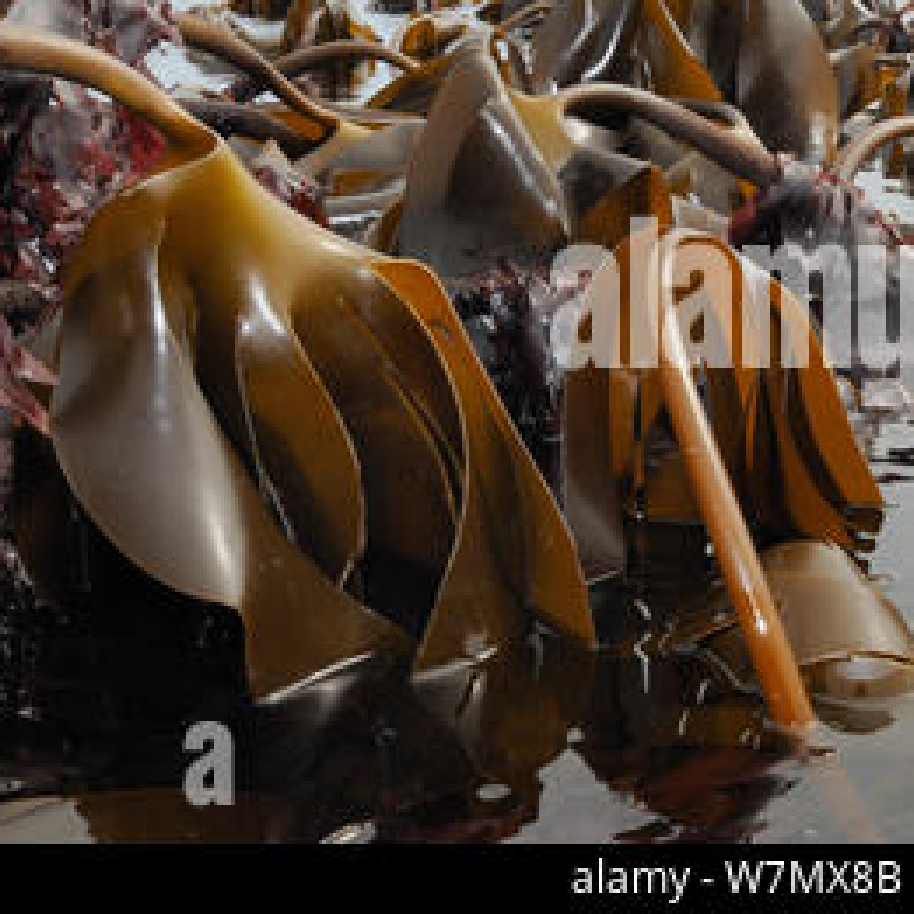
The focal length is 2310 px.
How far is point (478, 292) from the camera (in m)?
2.229
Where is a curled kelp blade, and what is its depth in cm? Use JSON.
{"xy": [285, 407], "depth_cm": 183.7}
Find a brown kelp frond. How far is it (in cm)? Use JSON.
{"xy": [716, 425], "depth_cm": 202.4}
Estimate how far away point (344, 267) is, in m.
1.858
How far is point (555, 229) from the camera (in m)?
2.295
